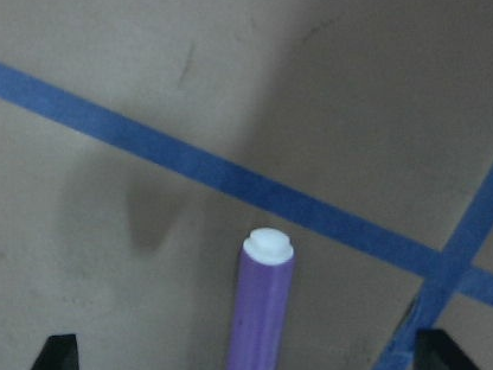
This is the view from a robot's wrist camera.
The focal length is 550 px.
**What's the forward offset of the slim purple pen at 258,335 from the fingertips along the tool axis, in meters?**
Around 0.01 meters to go.

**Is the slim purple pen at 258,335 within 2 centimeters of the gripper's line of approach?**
Yep.

